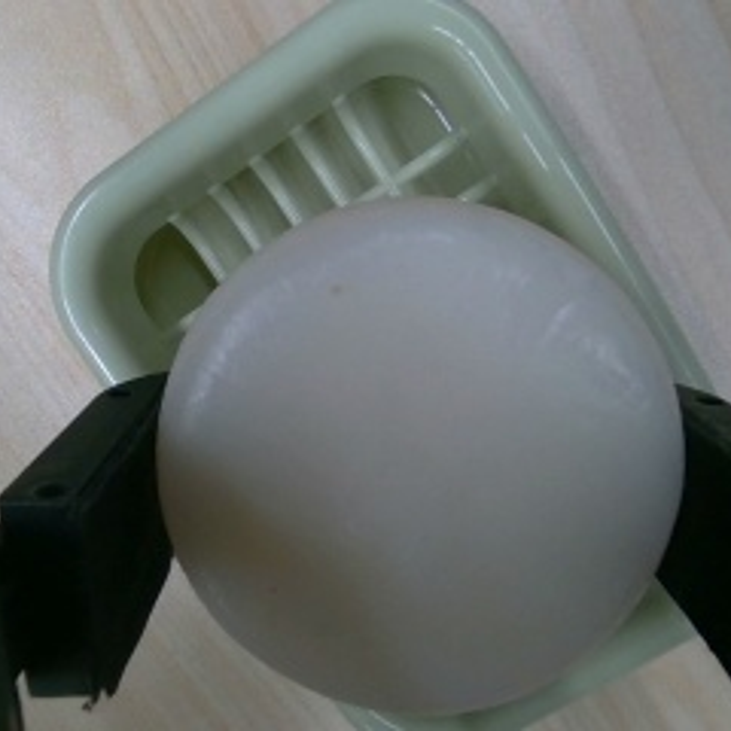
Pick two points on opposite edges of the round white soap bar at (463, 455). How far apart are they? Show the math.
Real span ≈ 6.2 cm
Opposite edges: (159, 455), (680, 455)
Span in the image = 680 − 159 = 521 px
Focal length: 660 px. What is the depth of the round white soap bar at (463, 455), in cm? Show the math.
Depth = focal length × real span ÷ span in the image = 660 × 6.2 ÷ 521 = 7.9 cm
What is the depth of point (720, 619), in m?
0.078
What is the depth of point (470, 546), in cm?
7.5
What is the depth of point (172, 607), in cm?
15.1
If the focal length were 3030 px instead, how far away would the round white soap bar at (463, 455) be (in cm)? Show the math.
Depth = focal length × real span ÷ span in the image = 3030 × 6.2 ÷ 521 = 36.1 cm
